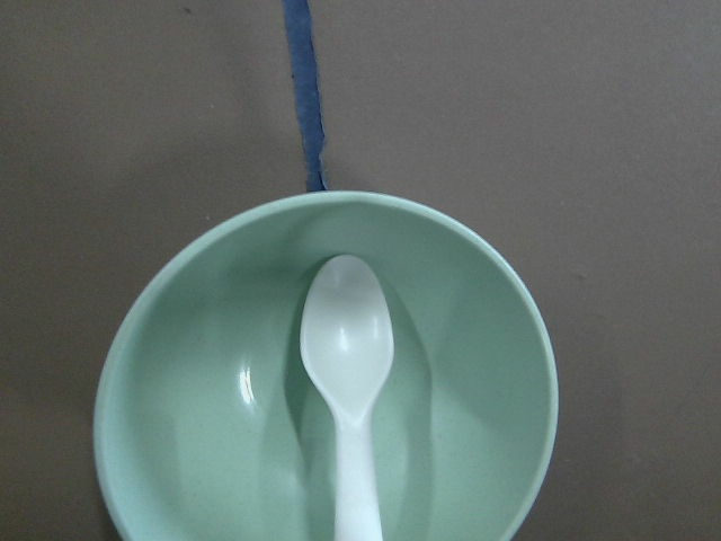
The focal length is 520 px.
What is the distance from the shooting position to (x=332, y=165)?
19.6 cm

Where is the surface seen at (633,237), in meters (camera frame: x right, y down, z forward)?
(0.118, -0.016, 0.226)

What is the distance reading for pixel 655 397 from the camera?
0.778 feet

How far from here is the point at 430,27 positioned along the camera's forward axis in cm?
19.7

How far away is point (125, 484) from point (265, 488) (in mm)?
58

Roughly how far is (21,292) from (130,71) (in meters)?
0.084

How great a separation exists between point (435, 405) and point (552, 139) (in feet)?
0.382

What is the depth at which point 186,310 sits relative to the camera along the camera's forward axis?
6.41 inches

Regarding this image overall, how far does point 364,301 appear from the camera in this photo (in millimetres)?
184

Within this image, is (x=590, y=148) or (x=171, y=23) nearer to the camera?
(x=171, y=23)

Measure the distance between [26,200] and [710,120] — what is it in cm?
27.3

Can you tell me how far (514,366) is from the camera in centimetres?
17.3

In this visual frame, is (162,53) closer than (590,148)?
Yes

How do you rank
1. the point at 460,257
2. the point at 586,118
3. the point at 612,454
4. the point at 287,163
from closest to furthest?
the point at 460,257 < the point at 287,163 < the point at 586,118 < the point at 612,454

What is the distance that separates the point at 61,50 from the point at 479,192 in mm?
157

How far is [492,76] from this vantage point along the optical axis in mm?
204

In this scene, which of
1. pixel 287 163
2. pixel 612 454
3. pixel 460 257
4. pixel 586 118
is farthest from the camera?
pixel 612 454

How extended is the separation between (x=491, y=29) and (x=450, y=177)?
59mm

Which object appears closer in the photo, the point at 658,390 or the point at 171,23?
the point at 171,23

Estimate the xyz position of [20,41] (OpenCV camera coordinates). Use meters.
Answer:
(-0.111, -0.076, 0.170)

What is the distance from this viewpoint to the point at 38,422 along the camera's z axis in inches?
7.30

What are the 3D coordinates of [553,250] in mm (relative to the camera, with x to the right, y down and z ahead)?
(80, -10, 219)

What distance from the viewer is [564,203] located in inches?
8.55
